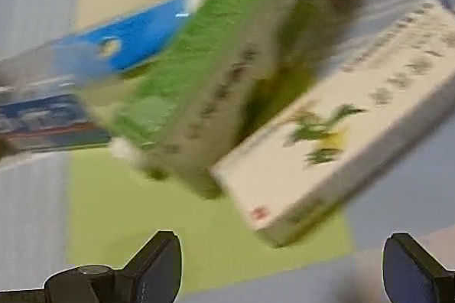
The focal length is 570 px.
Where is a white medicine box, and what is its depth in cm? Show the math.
Pixel: (359, 114)
Edges: (321, 79), (391, 161)
Apparent size = √((391 - 321)² + (161 - 79)²) = 108 px
True size ≈ 4.7 cm
Depth = focal length × true size / apparent size = 570 × 4.7 / 108 = 24.8 cm
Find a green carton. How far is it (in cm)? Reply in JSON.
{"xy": [222, 60], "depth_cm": 24.1}
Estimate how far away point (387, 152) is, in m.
0.245
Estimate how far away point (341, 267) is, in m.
0.238
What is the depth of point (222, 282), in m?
0.251
